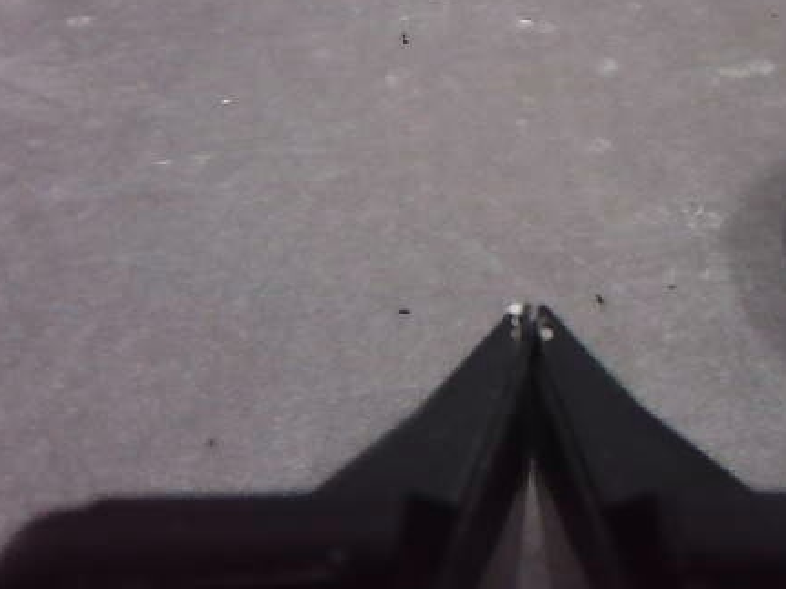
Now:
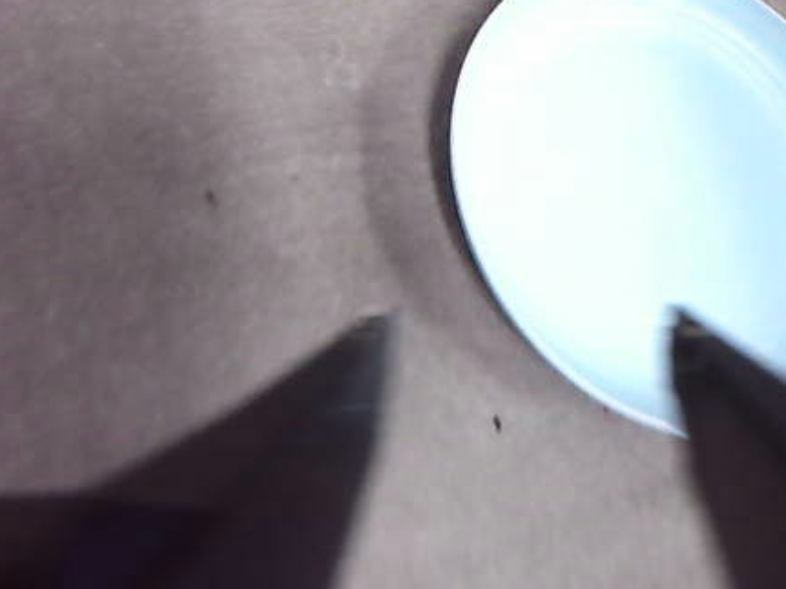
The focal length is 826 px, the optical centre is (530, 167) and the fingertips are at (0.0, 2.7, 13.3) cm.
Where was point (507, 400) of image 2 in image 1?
out of view
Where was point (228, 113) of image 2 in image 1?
[610, 248]
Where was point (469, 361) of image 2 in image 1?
out of view
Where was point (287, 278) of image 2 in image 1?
[674, 356]
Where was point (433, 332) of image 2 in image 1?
out of view
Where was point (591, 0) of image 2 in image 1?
out of view
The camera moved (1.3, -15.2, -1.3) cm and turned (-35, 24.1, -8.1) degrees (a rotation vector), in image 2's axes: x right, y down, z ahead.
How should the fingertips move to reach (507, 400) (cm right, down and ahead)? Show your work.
Match in image 1: out of view, so can't triangulate
Depth: about 29.6 cm
Right of the camera = (x - centre x) * depth / focal length = (507 - 530) * 29.6 / 826 = -0.8 cm
Down from the camera = (y - centre y) * depth / focal length = (400 - 167) * 29.6 / 826 = 8.3 cm
From the fingertips = (right, down, depth) - fingertips = (-0.8, 8.3, 29.6) - (0.0, 2.7, 13.3) = (-0.8, 5.6, 16.3) cm
Between the fingers? no
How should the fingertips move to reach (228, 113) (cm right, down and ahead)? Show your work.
Match in image 1: (610, 248)
Lens distortion: small
Corrected for the turn = (610, 248) rotated by (35, -24.1, 8.1) degrees = (254, -333)
Disparity in y = -333 - 113 = -446 px
Pixels from centre = -333 - 167 = -500 px
Depth = (focal length * move down - pixels from centre * move ahead) / disparity = (826 * (-15.2) - (-500) * (-1.3)) / (-446) = (-12555.2 - 650) / (-446) = -13205.2 / (-446) = 29.6 cm
Right of the camera = (x - centre x) * depth / focal length = (228 - 530) * 29.6 / 826 = -10.8 cm
Down from the camera = (y - centre y) * depth / focal length = (113 - 167) * 29.6 / 826 = -1.9 cm
From the fingertips = (right, down, depth) - fingertips = (-10.8, -1.9, 29.6) - (0.0, 2.7, 13.3) = (-10.8, -4.6, 16.3) cm
Between the fingers? no
